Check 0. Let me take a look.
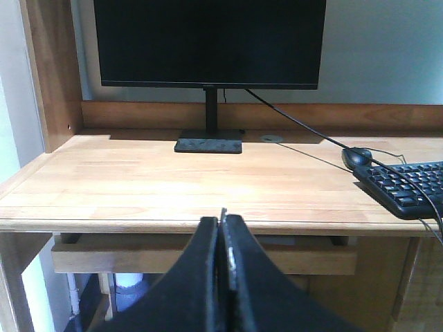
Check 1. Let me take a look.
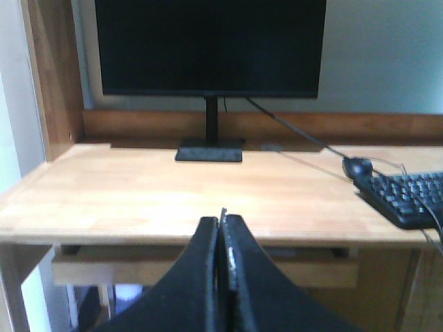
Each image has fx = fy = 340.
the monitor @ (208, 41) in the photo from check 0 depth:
32.2 inches.
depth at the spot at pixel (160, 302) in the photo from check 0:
2.6 inches.
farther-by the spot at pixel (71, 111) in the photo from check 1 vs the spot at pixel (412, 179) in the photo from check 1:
10.0 inches.
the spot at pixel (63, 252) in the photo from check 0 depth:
23.4 inches.
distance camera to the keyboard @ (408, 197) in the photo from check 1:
24.8 inches.
